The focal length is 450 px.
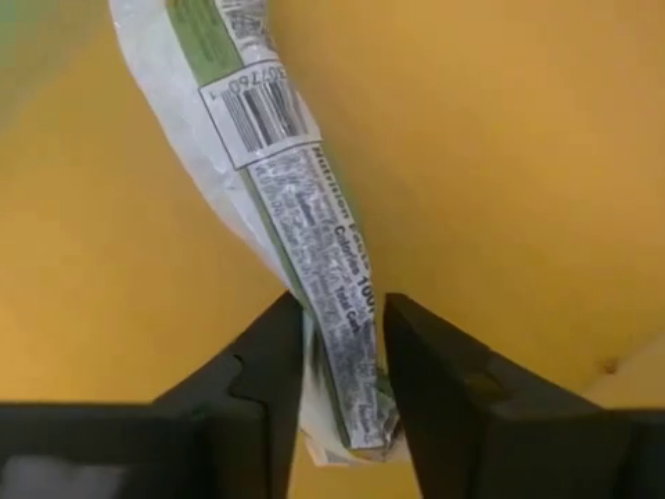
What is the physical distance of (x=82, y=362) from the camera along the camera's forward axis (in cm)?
13.1

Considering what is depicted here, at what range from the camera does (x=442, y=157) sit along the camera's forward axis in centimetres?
12.1

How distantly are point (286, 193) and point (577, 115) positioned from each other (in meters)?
0.08

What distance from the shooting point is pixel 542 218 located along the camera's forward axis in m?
0.12

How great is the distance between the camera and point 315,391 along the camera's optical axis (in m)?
0.10

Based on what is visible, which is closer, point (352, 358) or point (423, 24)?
point (352, 358)

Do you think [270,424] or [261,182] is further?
[261,182]

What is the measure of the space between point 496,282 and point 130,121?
0.366ft

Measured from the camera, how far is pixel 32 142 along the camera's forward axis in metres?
0.13

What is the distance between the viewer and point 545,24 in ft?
0.38

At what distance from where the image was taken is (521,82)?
4.65 inches

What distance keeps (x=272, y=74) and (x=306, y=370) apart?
0.07 metres

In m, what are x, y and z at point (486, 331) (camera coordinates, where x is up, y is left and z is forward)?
(-0.022, -0.041, 0.123)

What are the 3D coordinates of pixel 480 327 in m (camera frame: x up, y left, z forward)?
(-0.021, -0.039, 0.123)

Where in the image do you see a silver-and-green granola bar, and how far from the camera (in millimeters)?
(277, 154), 94 millimeters

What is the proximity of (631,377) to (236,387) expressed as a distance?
107 millimetres

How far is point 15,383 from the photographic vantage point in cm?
13.2
